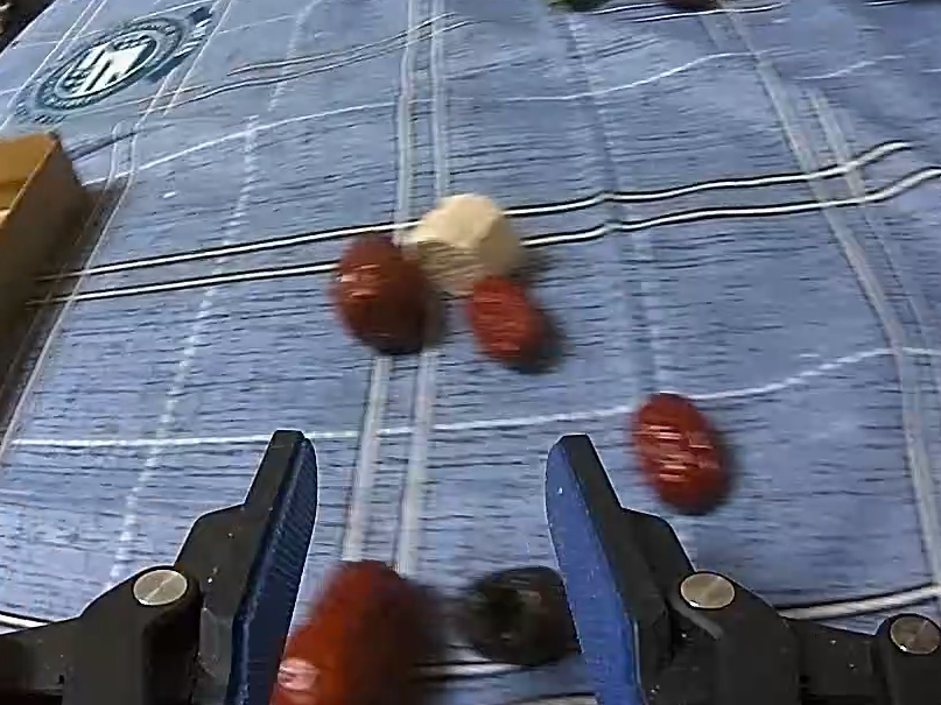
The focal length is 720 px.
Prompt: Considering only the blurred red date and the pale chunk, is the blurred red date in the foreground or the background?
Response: The foreground.

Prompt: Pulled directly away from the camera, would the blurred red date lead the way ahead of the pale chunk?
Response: No.

